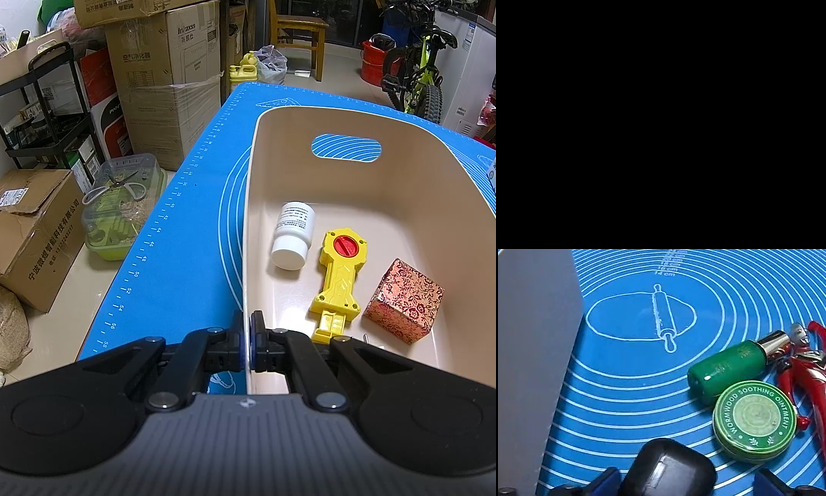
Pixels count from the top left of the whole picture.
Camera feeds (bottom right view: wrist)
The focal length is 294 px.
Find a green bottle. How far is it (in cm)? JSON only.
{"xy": [730, 368], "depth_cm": 18.1}
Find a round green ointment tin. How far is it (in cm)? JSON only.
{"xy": [754, 422], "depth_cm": 16.5}
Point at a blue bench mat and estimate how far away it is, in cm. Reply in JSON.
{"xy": [730, 259], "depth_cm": 28.7}
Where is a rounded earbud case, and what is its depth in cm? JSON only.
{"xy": [666, 486], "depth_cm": 14.2}
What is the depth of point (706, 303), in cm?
24.8
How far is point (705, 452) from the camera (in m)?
0.177
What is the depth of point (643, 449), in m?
0.154
